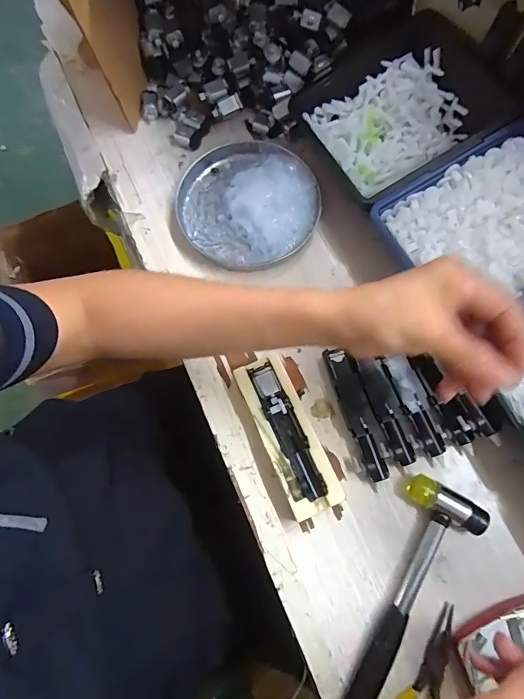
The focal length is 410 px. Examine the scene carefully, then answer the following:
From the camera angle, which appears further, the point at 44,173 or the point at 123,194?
the point at 44,173

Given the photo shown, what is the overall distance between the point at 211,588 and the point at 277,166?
0.441m

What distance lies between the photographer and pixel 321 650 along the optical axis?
32.4cm

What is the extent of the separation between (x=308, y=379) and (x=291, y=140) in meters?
0.270

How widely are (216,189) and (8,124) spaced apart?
4.477 feet

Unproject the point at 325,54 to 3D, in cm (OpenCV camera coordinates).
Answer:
(7.2, -33.4, 45.9)

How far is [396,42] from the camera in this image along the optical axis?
0.409 meters

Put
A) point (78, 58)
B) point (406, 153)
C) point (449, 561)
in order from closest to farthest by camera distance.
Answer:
point (449, 561) → point (406, 153) → point (78, 58)

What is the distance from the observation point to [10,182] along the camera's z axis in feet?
4.300

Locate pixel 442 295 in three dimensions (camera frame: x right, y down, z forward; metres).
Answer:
(0.103, -0.031, 0.232)

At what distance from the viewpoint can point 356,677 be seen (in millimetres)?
317

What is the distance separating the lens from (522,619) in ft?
1.072

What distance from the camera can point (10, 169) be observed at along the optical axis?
4.231 feet

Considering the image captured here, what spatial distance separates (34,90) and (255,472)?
5.148ft

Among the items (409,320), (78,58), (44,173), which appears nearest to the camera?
(409,320)

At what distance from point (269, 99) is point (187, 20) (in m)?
0.115

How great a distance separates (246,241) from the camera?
41.9 centimetres

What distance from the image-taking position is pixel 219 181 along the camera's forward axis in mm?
441

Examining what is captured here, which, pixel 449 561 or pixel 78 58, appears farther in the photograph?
pixel 78 58

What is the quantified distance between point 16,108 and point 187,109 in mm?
1314

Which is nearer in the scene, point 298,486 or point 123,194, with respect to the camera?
point 298,486

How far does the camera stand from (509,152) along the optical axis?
352mm

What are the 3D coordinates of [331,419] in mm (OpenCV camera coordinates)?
(64, 64, 371)
